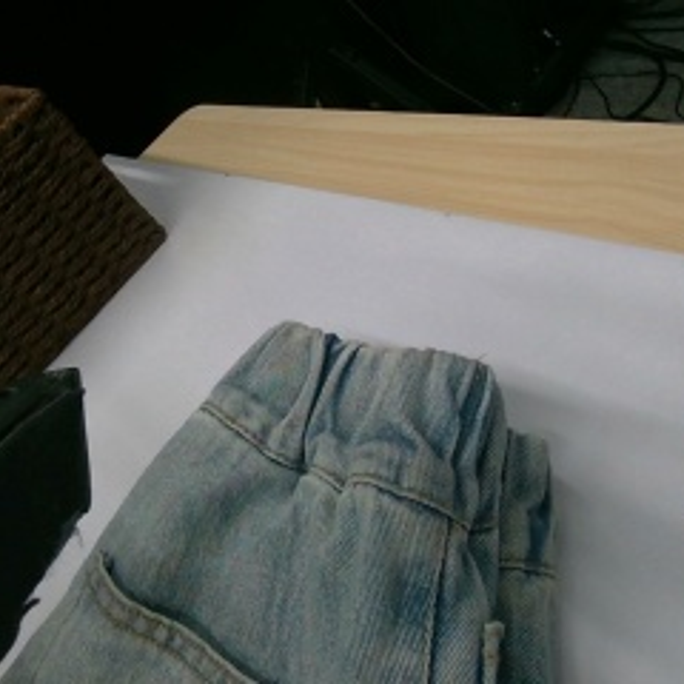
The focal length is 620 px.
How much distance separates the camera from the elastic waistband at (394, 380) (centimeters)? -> 17.7 centimeters
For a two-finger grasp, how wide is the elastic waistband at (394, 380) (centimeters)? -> 4.4 centimeters
